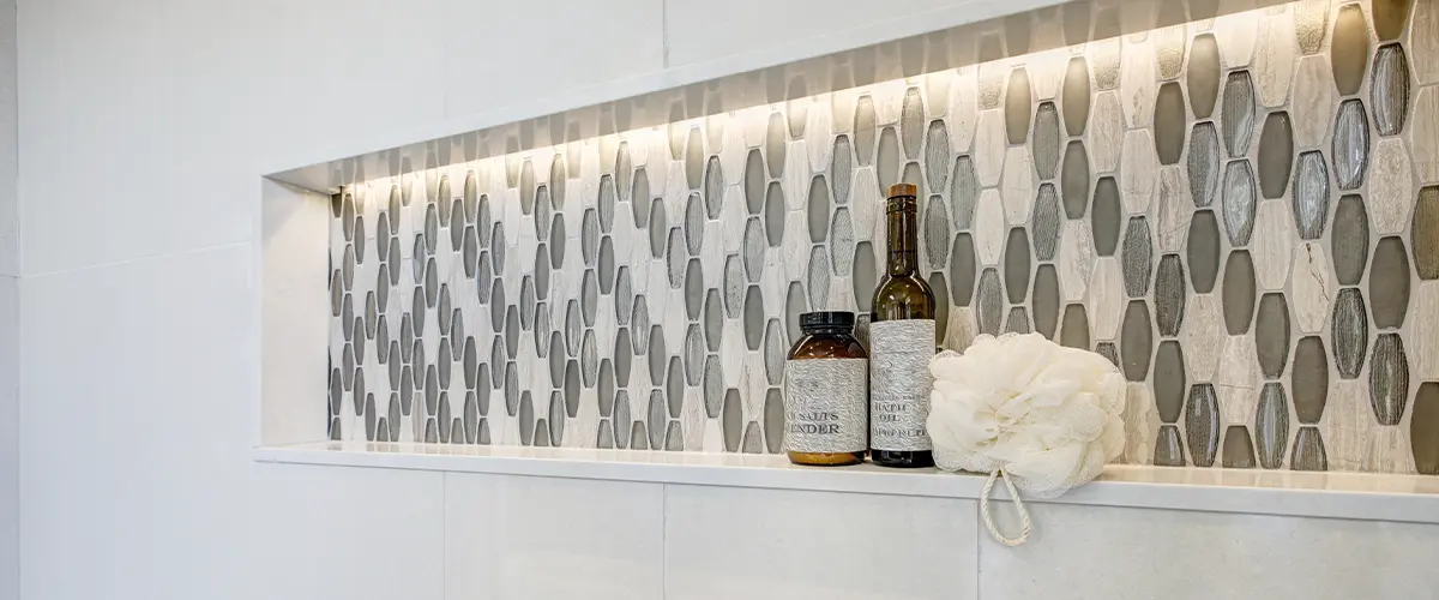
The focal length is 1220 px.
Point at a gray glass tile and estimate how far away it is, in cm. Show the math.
Location: (1389, 282)
Edge pixels: (1388, 327), (1390, 237)
Size in pixels = √((1390 − 1388)² + (327 − 237)²) = 90 px
Actual size ≈ 7.5 cm
Distance from the camera = focal length × actual size ÷ size in pixels = 1220 × 7.5 ÷ 90 = 101.7 cm
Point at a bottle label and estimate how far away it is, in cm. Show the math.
Location: (899, 384)
Edge pixels: (897, 449), (902, 319)
Size in pixels = √((902 − 897)² + (449 − 319)²) = 130 px
Actual size ≈ 11.7 cm
Distance from the camera = focal length × actual size ÷ size in pixels = 1220 × 11.7 ÷ 130 = 109.8 cm
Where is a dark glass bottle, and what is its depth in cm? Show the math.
Location: (901, 345)
Edge pixels: (898, 465), (904, 183)
Size in pixels = √((904 − 898)² + (465 − 183)²) = 282 px
Actual size ≈ 25.7 cm
Distance from the camera = focal length × actual size ÷ size in pixels = 1220 × 25.7 ÷ 282 = 111.2 cm
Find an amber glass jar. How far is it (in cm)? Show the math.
Location: (826, 393)
Edge pixels: (826, 465), (828, 312)
Size in pixels = √((828 − 826)² + (465 − 312)²) = 153 px
Actual size ≈ 14.4 cm
Distance from the camera = focal length × actual size ÷ size in pixels = 1220 × 14.4 ÷ 153 = 114.8 cm
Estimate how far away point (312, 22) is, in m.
1.563
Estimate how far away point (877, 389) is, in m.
1.122
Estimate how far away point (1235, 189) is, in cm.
107.4
